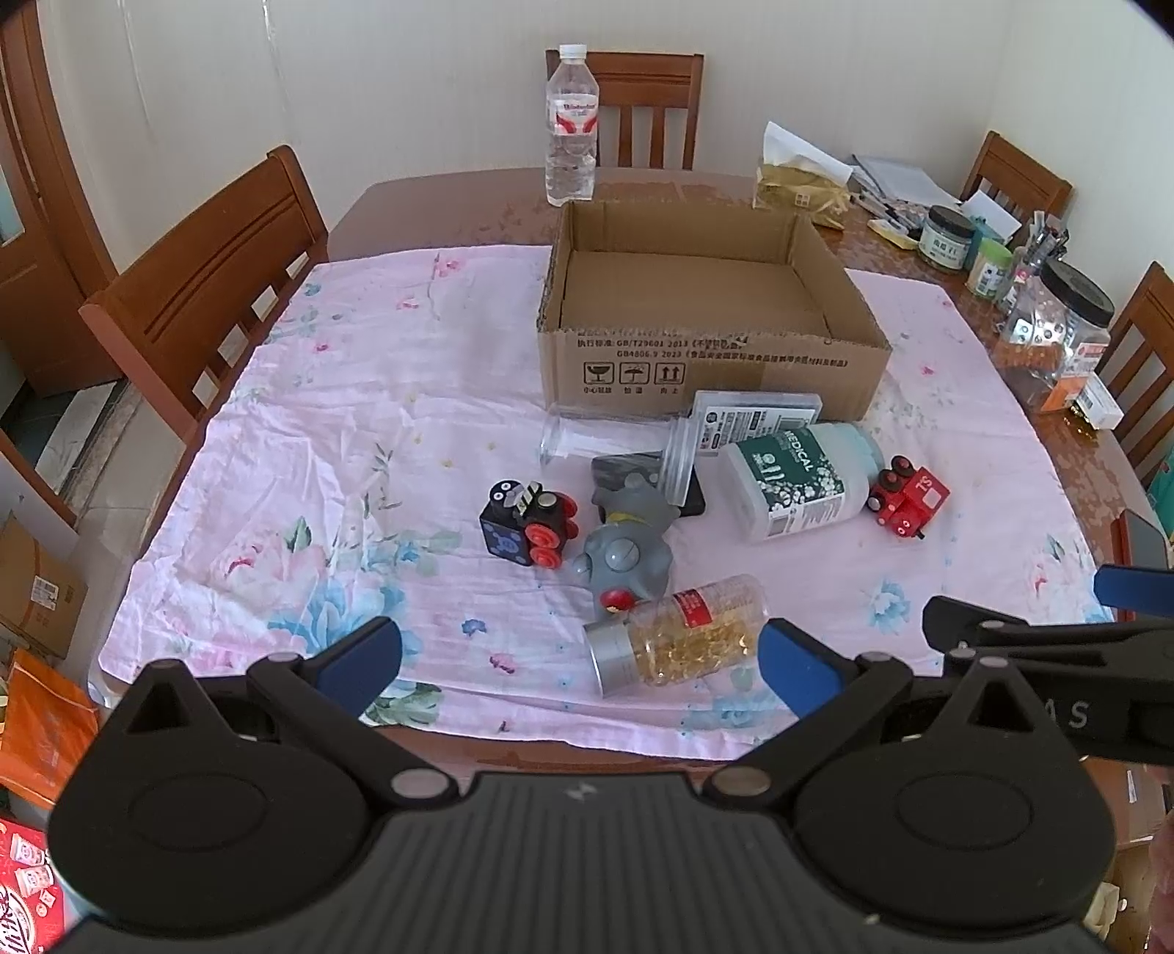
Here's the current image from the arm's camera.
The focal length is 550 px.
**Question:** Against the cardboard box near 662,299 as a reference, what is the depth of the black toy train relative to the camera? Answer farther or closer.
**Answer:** closer

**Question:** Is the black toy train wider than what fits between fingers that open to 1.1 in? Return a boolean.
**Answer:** true

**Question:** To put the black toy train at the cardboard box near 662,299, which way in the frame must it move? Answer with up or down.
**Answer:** up

